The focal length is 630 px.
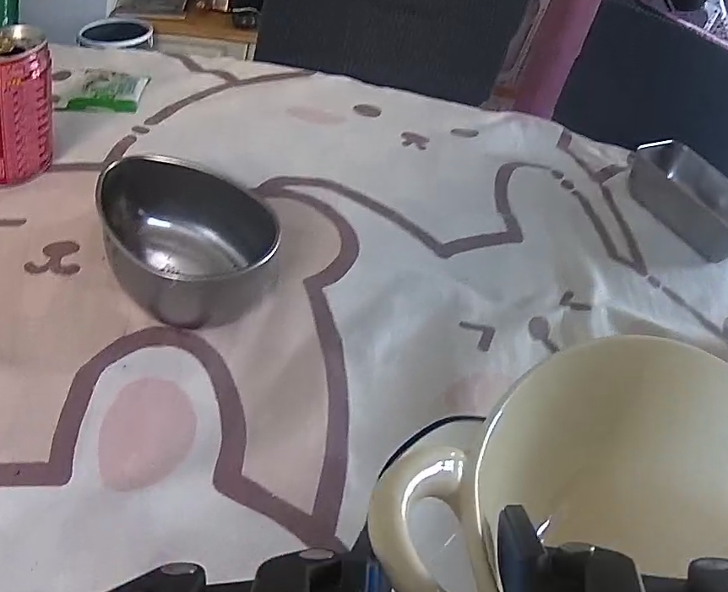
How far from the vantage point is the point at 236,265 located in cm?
35.2

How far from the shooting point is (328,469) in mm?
273

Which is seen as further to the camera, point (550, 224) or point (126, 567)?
point (550, 224)

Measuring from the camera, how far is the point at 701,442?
0.188 m

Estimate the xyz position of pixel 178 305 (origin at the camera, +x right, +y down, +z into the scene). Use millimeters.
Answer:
(-89, 3, 293)

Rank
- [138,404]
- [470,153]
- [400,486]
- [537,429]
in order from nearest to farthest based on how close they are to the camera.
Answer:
[400,486] < [537,429] < [138,404] < [470,153]

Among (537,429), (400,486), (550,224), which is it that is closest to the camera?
(400,486)

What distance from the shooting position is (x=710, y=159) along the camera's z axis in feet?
3.496

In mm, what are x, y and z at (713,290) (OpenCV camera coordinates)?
(289, -11, 470)

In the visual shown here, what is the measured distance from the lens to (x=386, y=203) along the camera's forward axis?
43.9cm

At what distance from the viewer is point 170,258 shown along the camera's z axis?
0.350 metres

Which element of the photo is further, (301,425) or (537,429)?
(301,425)

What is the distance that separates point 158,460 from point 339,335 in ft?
0.394

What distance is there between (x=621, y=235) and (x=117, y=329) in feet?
1.286

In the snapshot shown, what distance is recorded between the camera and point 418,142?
20.44 inches

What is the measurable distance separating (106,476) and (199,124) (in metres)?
0.303

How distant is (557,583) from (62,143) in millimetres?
442

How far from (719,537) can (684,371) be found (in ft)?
0.192

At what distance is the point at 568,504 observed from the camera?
176 mm

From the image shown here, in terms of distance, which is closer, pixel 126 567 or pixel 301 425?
pixel 126 567

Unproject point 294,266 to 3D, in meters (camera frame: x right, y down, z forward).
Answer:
(-0.041, -0.018, 0.368)

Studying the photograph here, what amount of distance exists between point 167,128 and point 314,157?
0.115m

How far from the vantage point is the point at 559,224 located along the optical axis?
476 mm
